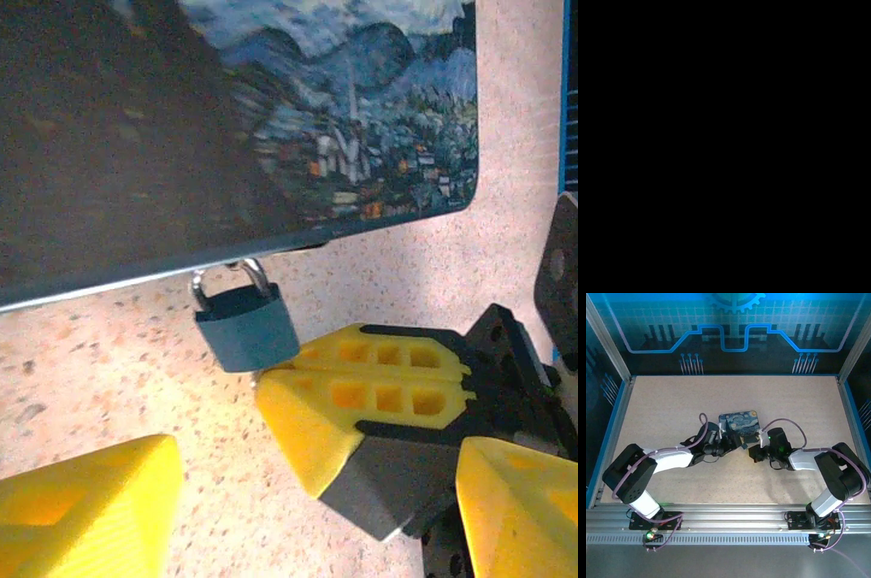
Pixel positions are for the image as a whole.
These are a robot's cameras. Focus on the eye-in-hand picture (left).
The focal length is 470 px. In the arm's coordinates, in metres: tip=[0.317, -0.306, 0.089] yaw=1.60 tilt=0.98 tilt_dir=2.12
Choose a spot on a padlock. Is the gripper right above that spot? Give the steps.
Padlock: pixel (246, 329)
Going straight down, the gripper lands at: (117, 394)
Gap right in the picture: about 0.015 m
Gap up in the picture: about 0.022 m
Picture right, in the arm's axes = (cos(yaw), sin(yaw)) = (cos(1.60), sin(1.60)) = (-0.029, 1.000)
Picture up, in the arm's axes = (-sin(yaw), cos(yaw)) = (-1.000, -0.029)
Move = gap right * picture right + gap up * picture up = 0.015 * (-0.029, 1.000) + 0.022 * (-1.000, -0.029) = (-0.022, 0.014) m
New position = tip + move = (0.317, -0.306) + (-0.022, 0.014) = (0.295, -0.292) m
Distance to move = sqrt((-0.022)^2 + 0.014^2) = 0.026 m
Lined up (within 0.02 m)? 0.026 >= 0.02, so no
